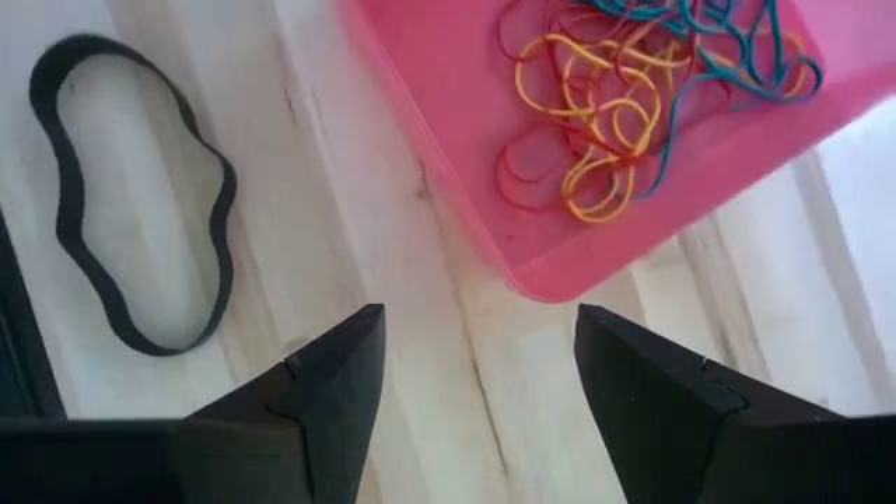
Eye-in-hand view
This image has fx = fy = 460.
**Would the hand remain short of the pink bin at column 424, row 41 following a 7 cm forward move along its axis?**
Yes.

**Gripper vs the pink bin in the camera picture: move up or move down to point straight at it?**
up

**Could you work out how far sideways the hand needs to shift to line up with the pink bin? Use centimetres.**
left by 2.1

